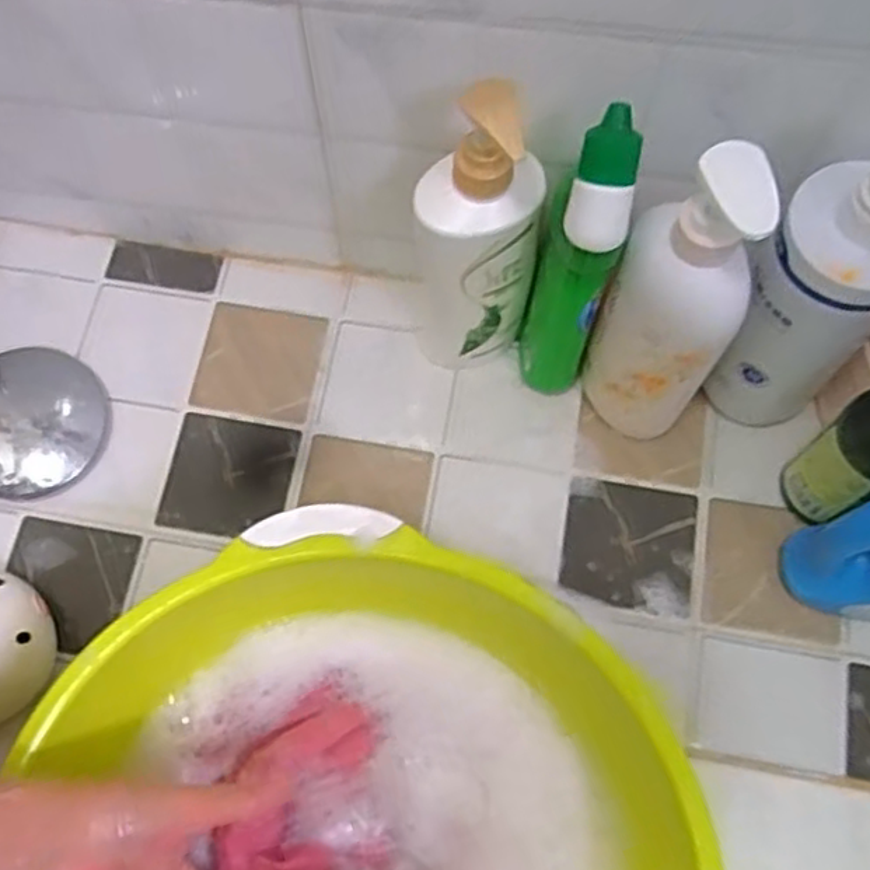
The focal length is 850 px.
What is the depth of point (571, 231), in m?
0.52
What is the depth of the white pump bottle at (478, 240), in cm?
55.7
